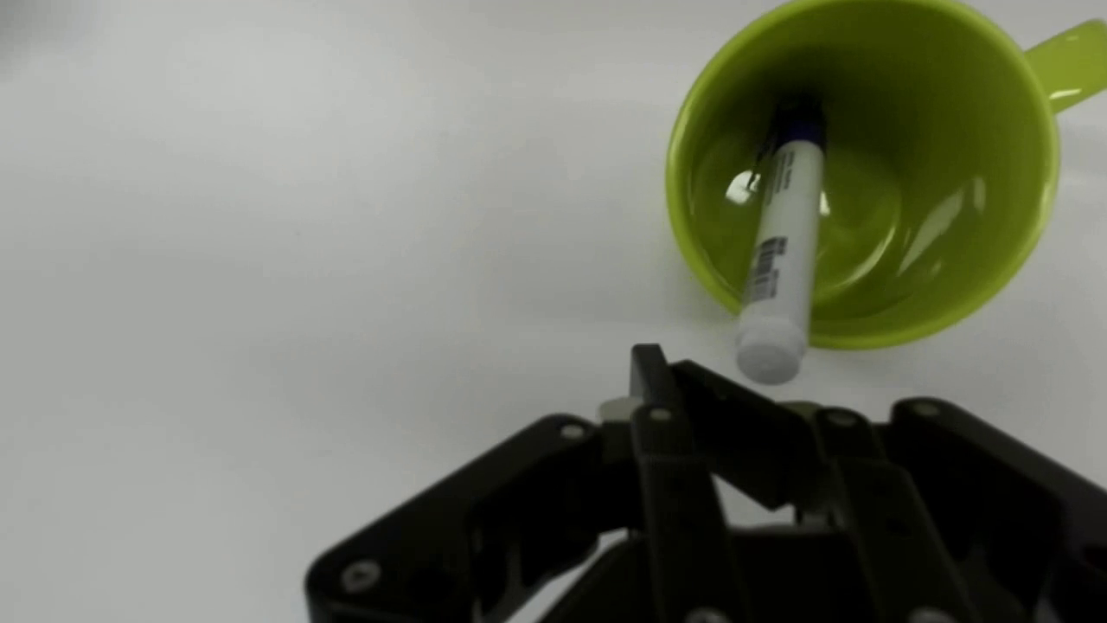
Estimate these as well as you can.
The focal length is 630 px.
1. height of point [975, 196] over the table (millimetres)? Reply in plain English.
It's 59 millimeters up.
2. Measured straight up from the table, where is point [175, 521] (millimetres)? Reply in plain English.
It's 0 millimeters up.
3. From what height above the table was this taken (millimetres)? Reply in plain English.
It's 256 millimeters up.
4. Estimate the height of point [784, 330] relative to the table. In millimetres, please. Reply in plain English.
It's 117 millimeters up.
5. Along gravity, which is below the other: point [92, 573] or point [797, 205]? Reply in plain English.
It's point [92, 573].
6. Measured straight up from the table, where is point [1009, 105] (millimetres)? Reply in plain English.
It's 83 millimeters up.
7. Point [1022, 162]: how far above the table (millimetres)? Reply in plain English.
It's 81 millimeters up.
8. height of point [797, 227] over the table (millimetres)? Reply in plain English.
It's 91 millimeters up.
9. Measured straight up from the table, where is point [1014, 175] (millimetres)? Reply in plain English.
Its height is 78 millimeters.
